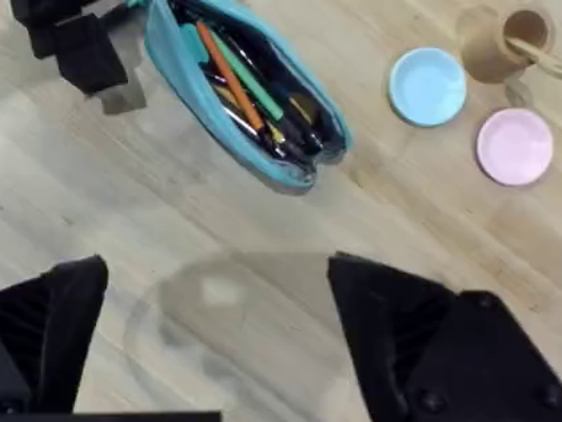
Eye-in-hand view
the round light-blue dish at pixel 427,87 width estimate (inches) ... 3.3
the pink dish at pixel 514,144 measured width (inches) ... 3.2
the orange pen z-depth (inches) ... 18.0
